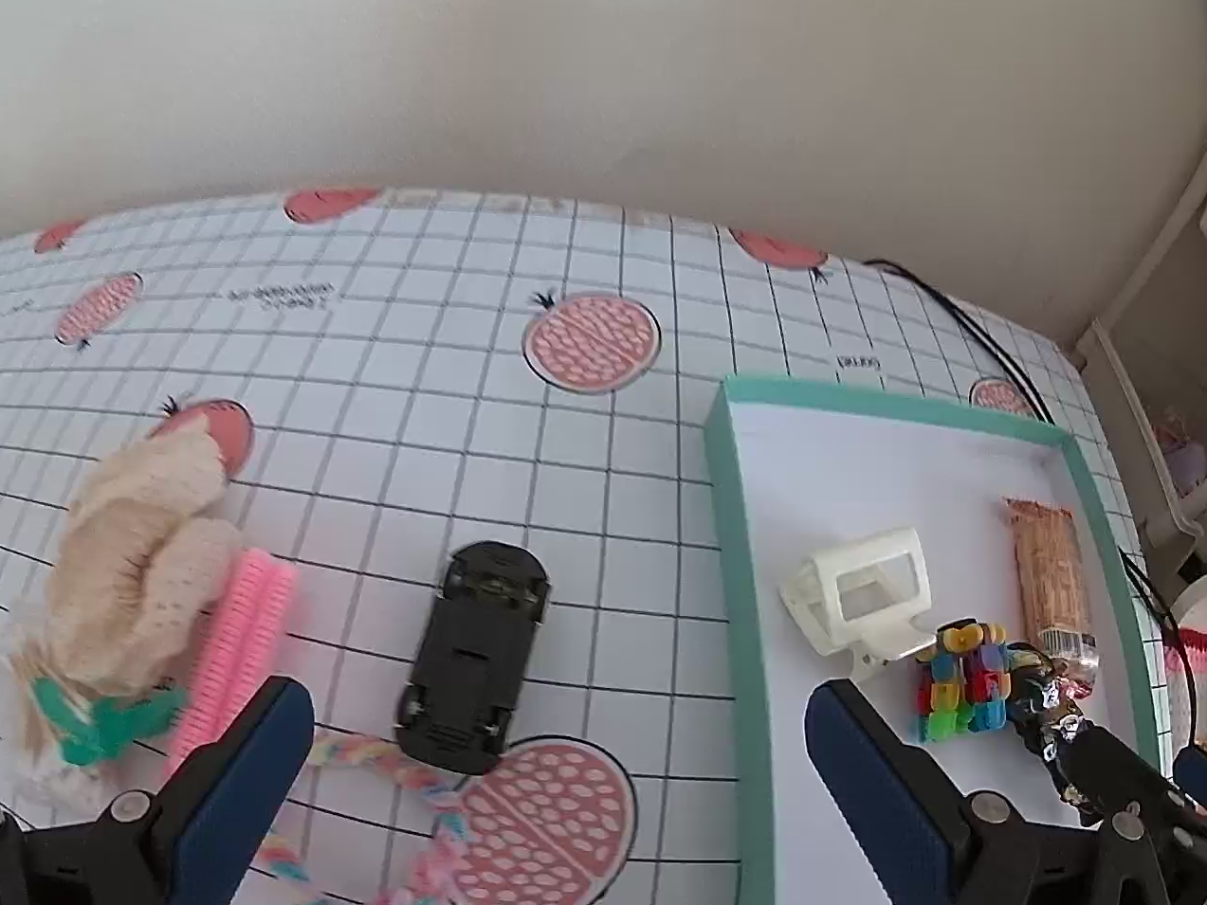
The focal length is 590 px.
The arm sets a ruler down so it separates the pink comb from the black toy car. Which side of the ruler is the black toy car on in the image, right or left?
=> Right
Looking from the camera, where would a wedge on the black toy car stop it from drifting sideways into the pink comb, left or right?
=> Left
